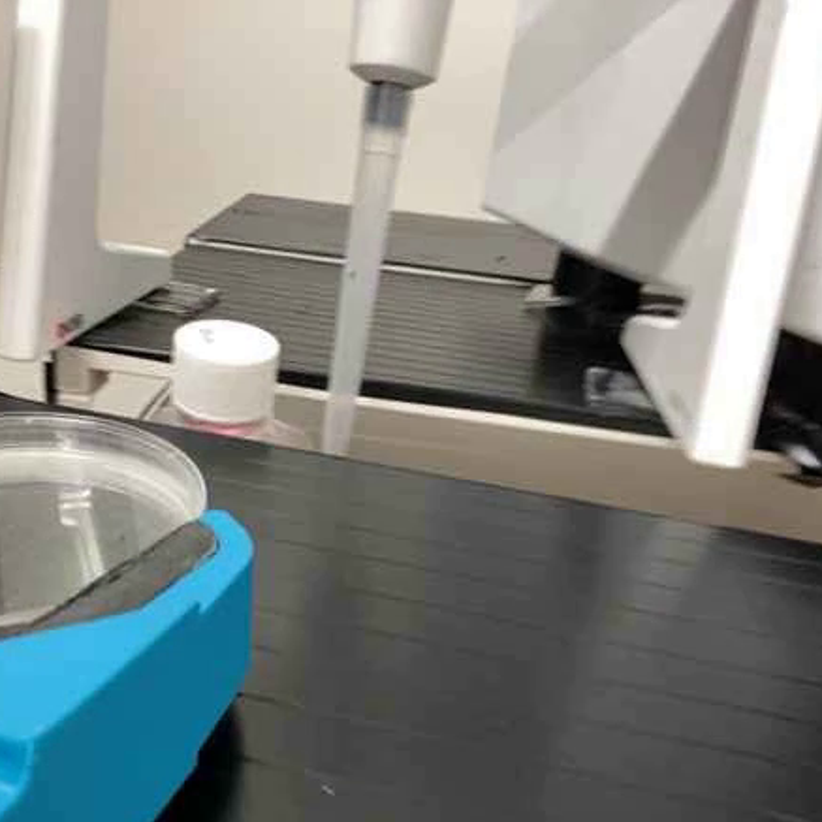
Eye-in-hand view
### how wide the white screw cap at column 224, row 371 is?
4 centimetres

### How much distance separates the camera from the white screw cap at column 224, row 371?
30 centimetres

